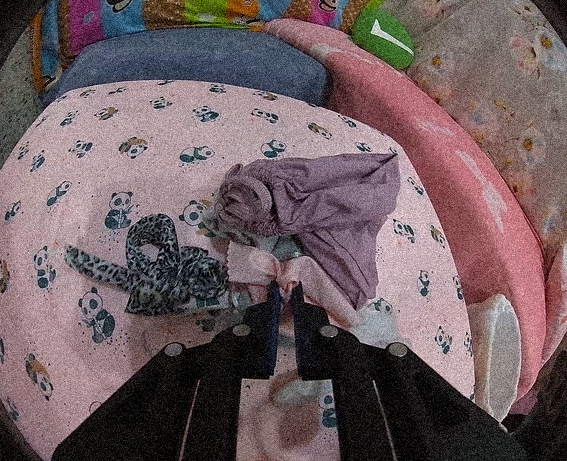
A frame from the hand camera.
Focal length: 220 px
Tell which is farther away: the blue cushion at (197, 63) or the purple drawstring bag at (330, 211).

the blue cushion

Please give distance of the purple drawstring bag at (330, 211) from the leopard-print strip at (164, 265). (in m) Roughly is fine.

0.10 m

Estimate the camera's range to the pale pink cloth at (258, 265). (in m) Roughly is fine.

0.12 m

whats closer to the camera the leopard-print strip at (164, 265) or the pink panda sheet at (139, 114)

the leopard-print strip

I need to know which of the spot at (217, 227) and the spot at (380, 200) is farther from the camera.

the spot at (217, 227)

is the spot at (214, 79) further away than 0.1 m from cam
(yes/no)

yes

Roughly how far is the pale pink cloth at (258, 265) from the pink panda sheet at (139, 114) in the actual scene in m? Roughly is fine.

0.23 m

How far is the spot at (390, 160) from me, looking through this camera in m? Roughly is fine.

0.14 m

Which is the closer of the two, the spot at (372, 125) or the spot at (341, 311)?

the spot at (341, 311)

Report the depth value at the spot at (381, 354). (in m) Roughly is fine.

0.07 m

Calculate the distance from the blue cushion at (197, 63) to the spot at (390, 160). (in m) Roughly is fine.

0.42 m

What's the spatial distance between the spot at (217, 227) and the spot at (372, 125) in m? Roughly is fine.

0.47 m

